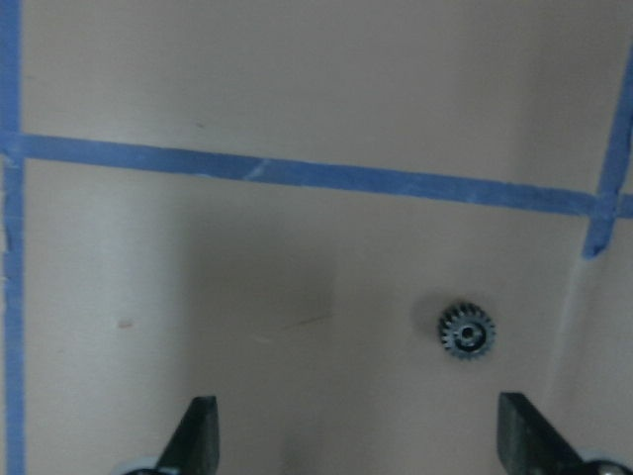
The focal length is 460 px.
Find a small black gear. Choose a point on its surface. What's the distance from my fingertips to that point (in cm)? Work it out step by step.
Where the fingertips would meet: pixel (354, 403), depth ≈ 16.0 cm
Small black gear: pixel (467, 329), depth ≈ 19.0 cm
Ahead = object depth - fingertip depth = 19.0 - 16.0 = 3.0 cm
Right of the fingertips ≈ 4.9 cm
Down from the fingertips ≈ -2.0 cm
Total distance = √(ahead² + right² + down²) = √(3.0² + 4.9² + (-2.0)²) = 6.1 cm
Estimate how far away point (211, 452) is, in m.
0.137
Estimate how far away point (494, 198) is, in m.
0.183
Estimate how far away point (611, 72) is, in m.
0.173
